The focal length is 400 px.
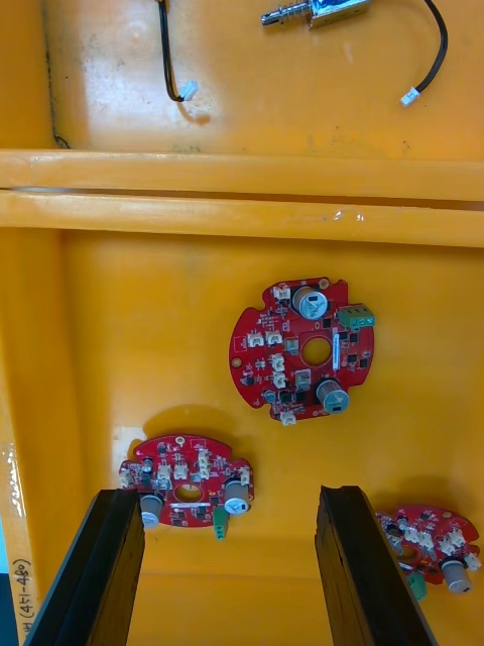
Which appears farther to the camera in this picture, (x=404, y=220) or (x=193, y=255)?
(x=193, y=255)

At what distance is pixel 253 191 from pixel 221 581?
29.7 centimetres

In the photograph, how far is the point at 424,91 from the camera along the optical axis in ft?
0.685

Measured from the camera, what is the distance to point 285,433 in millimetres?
271

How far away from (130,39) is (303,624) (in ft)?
1.288

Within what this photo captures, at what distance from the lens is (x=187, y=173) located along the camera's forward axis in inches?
6.40

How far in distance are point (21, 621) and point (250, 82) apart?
34.4 cm

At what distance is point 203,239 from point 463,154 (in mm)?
153

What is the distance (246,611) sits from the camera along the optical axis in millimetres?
291

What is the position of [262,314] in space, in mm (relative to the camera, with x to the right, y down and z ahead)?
(18, 1, 234)

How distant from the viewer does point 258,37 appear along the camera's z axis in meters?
0.203

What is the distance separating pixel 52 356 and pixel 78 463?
8.8cm

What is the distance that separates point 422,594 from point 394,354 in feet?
0.633

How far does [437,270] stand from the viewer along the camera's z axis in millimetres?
235

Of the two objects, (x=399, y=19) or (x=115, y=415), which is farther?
(x=115, y=415)

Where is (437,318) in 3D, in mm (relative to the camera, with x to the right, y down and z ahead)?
(127, 3, 244)

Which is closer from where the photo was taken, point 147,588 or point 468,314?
point 468,314

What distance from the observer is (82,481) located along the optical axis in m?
0.282

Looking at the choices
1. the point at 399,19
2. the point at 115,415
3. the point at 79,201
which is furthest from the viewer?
the point at 115,415

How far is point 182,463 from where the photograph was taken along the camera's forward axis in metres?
0.265

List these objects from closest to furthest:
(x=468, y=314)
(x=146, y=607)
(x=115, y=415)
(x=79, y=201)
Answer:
(x=79, y=201), (x=468, y=314), (x=115, y=415), (x=146, y=607)

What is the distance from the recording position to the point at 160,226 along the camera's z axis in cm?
16.9

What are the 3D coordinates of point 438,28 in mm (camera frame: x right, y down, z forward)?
(105, -145, 200)
